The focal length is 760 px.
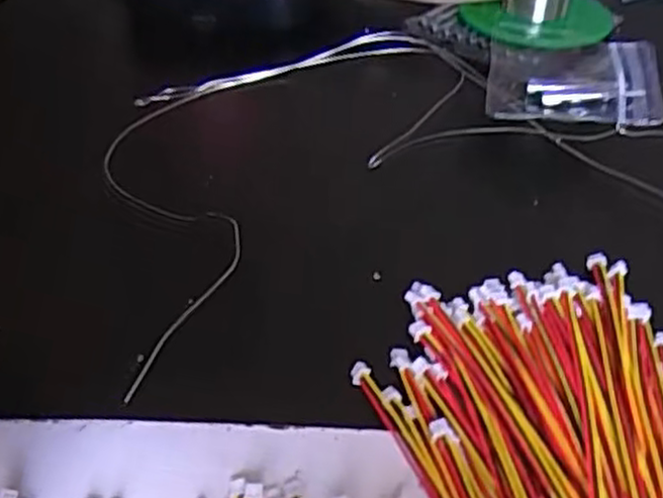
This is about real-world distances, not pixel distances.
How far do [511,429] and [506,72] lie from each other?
0.547 ft

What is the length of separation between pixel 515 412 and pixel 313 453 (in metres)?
0.05

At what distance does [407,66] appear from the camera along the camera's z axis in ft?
1.08

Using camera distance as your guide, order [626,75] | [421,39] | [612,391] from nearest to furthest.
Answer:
[612,391]
[626,75]
[421,39]

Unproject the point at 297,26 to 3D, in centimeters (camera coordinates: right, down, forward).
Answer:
(-1.6, -10.2, 34.6)

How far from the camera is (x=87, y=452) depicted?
0.704ft

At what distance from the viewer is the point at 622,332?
0.22m

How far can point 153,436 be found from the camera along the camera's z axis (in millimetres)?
215

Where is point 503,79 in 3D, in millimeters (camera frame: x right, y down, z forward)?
(71, -70, 309)

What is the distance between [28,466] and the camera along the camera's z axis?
21.3 cm

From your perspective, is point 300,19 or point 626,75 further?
point 300,19

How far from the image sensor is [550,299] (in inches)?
8.66

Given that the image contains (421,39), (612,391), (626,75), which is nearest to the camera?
(612,391)

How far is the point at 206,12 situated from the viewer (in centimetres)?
34.8

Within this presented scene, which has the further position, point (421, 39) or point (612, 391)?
point (421, 39)

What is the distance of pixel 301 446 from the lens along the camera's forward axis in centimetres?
20.6

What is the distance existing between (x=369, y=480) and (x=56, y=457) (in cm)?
8.7

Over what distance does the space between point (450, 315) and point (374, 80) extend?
14.0cm

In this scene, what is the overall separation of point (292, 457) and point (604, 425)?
0.08m

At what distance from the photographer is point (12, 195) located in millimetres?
358

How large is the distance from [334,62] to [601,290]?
0.16 metres

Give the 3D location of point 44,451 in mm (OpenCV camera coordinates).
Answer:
(-79, 56, 216)

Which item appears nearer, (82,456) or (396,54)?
(82,456)
